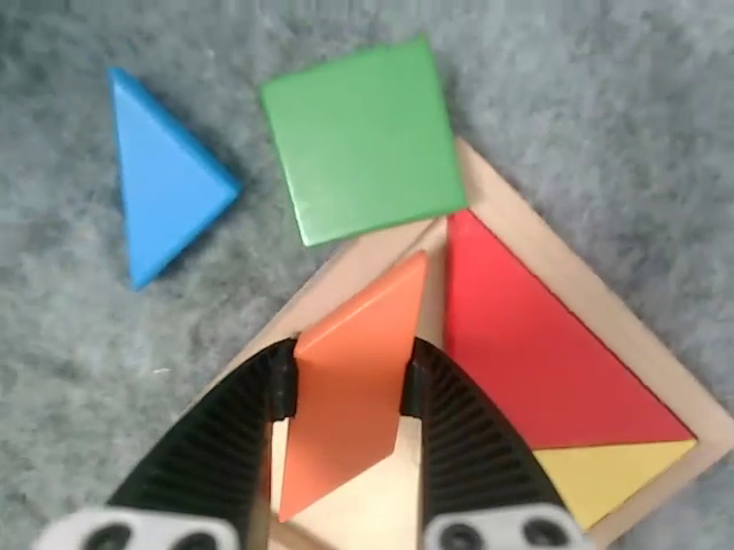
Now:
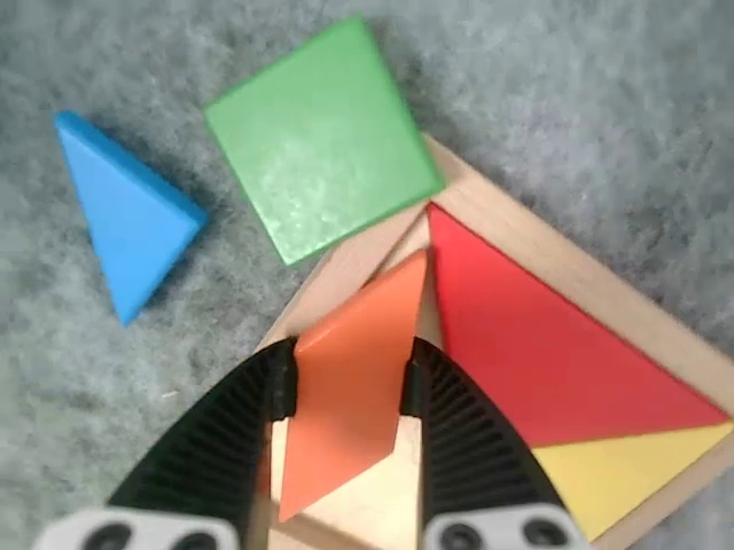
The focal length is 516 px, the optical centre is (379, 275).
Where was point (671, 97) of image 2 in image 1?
[665, 136]
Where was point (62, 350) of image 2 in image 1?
[58, 313]
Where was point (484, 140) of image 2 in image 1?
[505, 152]
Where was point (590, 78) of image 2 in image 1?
[600, 109]
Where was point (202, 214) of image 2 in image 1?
[237, 186]
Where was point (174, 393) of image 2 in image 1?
[167, 370]
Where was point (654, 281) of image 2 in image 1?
[637, 300]
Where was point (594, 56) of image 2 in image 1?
[606, 91]
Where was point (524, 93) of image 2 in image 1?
[544, 114]
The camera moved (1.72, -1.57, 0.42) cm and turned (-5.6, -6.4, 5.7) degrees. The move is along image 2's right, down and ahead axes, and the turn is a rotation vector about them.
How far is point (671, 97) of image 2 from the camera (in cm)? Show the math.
Same point in image 1: (665, 136)
Lens distortion: small
Corrected for the turn = (665, 136) rotated by (5.6, 6.4, -5.7) degrees = (738, 33)
Parallax in x = 738 − 671 = 67 px
Pixels from centre = 738 − 379 = 359 px
Depth = (focal length × move right − pixels from centre × move ahead) / parallax = (516 × 1.72 − 359 × 0.42) / 67 = (887.52 − 150.78) / 67 = 736.74 / 67 = 11.0 cm
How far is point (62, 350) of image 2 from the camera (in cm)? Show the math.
Same point in image 1: (58, 313)
Lens distortion: small
Corrected for the turn = (58, 313) rotated by (5.6, 6.4, -5.7) degrees = (137, 289)
Parallax in x = 137 − 62 = 75 px
Pixels from centre = 137 − 379 = -242 px
Depth = (focal length × move right − pixels from centre × move ahead) / parallax = (516 × 1.72 − (-242) × 0.42) / 75 = (887.52 − (-101.64)) / 75 = 989.16 / 75 = 13.2 cm
